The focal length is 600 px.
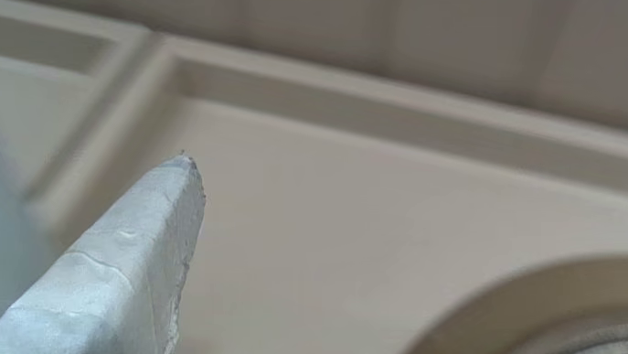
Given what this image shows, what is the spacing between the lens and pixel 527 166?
32.5 cm

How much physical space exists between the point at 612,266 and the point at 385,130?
14.2 centimetres

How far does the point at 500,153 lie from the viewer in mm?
325

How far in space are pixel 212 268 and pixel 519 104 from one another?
189 mm

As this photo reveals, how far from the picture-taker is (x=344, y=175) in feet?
1.090

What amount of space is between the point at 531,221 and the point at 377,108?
4.14 inches

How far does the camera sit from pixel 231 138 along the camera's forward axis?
0.353 meters

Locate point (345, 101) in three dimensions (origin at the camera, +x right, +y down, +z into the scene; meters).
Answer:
(0.019, -0.042, 0.337)

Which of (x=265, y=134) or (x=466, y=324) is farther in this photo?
(x=265, y=134)

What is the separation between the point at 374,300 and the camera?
279mm

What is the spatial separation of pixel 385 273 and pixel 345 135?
9.5cm

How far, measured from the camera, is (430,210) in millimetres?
315

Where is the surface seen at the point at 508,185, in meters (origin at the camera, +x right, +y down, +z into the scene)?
(0.110, 0.005, 0.326)

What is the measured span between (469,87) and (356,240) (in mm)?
109

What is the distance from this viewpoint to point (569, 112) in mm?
321

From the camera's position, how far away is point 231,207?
31.9cm

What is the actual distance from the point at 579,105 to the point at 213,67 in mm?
208

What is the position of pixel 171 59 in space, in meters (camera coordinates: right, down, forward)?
(-0.081, -0.068, 0.360)

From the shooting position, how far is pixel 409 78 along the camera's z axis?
34.1cm
